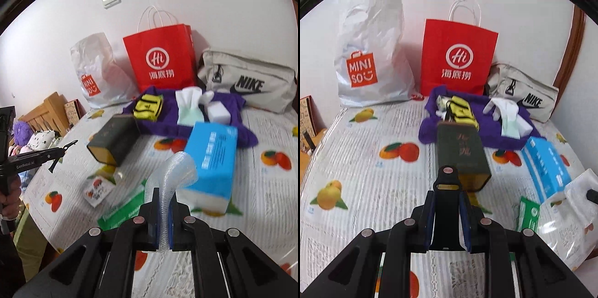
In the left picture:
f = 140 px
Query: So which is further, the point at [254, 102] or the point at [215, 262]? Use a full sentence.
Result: Between the point at [254, 102] and the point at [215, 262], the one lying at greater depth is the point at [254, 102].
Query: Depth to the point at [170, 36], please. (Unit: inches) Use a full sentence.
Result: The point at [170, 36] sits 13.8 in from the camera.
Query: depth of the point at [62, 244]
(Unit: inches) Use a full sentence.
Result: The camera sees the point at [62, 244] at a depth of 8.0 in.
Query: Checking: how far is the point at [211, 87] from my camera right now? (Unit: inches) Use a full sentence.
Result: From where the picture was taken, the point at [211, 87] is about 16.0 in away.
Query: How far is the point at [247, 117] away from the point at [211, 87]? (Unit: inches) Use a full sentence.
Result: The estimated distance from the point at [211, 87] to the point at [247, 117] is 6.3 in.
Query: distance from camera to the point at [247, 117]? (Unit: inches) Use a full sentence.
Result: In this image, the depth of the point at [247, 117] is roughly 12.8 in.
